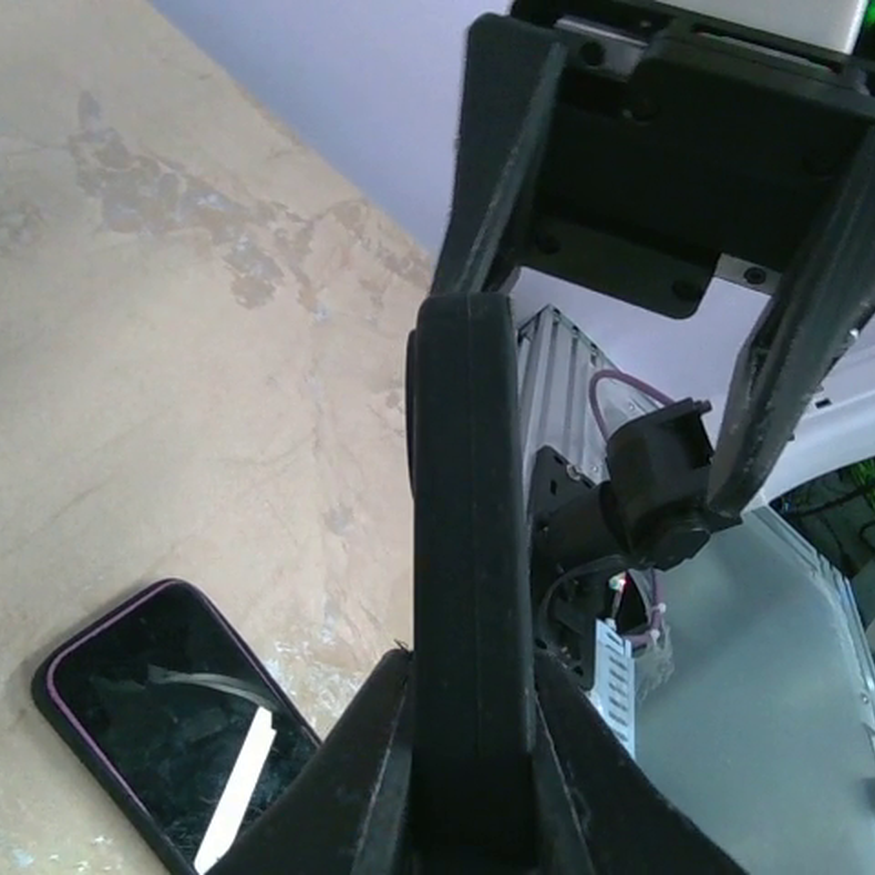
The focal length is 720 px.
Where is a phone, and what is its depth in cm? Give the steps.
Location: (157, 693)
Edges: (102, 784), (256, 658)
Apparent span = √((256 − 102)² + (784 − 658)²) = 199 px
Real span ≈ 7.4 cm
Distance = focal length × real span / apparent span = 720 × 7.4 / 199 = 26.8 cm
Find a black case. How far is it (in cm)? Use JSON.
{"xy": [41, 684], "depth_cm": 25.7}
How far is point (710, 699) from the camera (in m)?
0.580
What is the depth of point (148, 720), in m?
0.271
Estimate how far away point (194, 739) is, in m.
0.280
